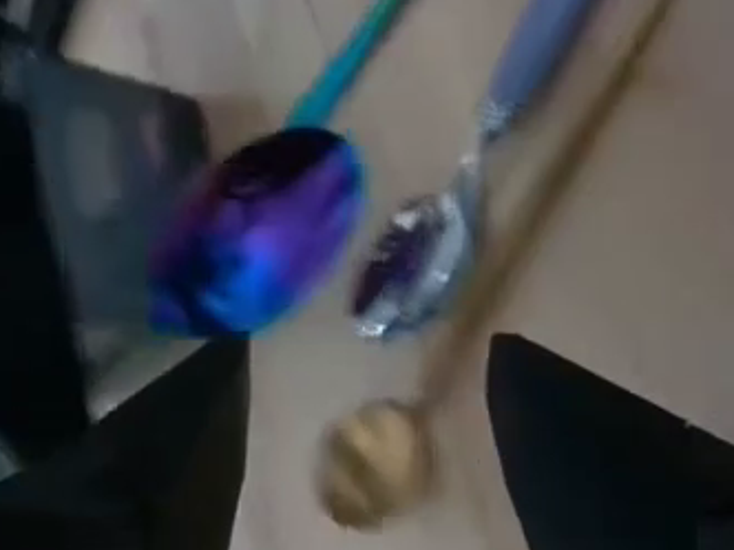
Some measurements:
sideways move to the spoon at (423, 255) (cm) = 2.0 to the right
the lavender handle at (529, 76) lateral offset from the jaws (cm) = 4.3 to the right
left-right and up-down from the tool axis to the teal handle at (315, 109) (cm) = 1.1 to the left; 1.3 up
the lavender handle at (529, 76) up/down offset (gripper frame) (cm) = 3.5 up
